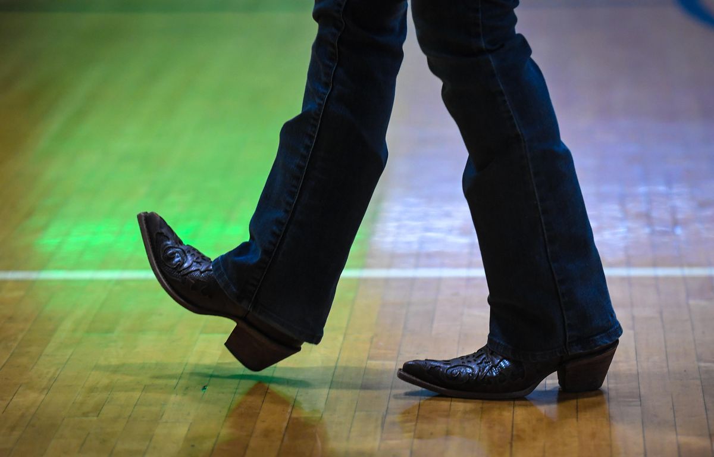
What's the camera depth reading for the jeans cuff at pixel (557, 351)? Measure in metres. Round it.
2.0m
I need to know: is the point at (47, 343) over 4.7m from the camera? Yes or no?
no
What is the depth value of the black cowboy boot at pixel (506, 373)? Measure in metres. Round it.
2.0m
Which one is closer up, the point at (350, 292) or the point at (286, 157)?
the point at (286, 157)
Quick one: depth of the boot sole at pixel (242, 332)? Measure in metres. Round it.
2.1m
What's the distance from my viewpoint to the point at (554, 328)? Measure in metres. Round it.
2.0m
